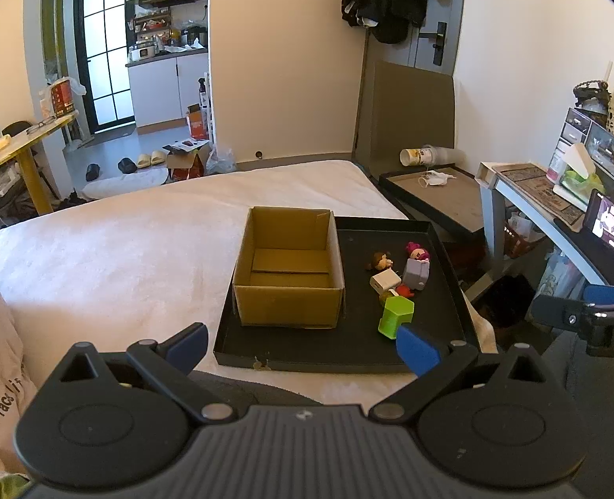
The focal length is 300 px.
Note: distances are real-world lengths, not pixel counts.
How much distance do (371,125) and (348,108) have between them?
37.74 inches

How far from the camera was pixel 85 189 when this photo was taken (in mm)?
1619

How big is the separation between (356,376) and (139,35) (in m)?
3.397

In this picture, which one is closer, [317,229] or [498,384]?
[498,384]

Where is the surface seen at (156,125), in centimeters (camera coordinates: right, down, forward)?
(-147.6, -122.9, 243.6)

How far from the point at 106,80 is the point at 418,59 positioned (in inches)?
123.00

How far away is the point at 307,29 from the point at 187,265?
1.526 m

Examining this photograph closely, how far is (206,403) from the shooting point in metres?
0.060

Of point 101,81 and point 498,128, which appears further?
point 101,81

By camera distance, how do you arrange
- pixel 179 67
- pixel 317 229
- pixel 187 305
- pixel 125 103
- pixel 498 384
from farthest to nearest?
1. pixel 125 103
2. pixel 179 67
3. pixel 317 229
4. pixel 187 305
5. pixel 498 384

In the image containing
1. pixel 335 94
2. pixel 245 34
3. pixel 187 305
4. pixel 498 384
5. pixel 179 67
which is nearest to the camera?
pixel 498 384

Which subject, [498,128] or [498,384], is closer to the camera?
[498,384]

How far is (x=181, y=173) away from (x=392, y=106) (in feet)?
4.254

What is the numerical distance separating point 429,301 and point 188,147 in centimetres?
161.7

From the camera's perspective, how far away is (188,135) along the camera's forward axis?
2289mm

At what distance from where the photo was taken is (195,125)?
207.4 cm

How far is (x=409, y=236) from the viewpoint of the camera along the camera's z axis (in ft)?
2.102

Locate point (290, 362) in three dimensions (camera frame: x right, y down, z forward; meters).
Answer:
(-0.022, 0.157, 0.386)

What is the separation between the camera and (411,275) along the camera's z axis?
504 mm

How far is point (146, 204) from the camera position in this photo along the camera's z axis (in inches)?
28.35

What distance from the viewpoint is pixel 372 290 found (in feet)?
1.713

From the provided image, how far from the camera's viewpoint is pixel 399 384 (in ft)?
1.312

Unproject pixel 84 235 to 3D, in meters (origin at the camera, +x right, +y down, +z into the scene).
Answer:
(-0.589, -0.041, 0.615)
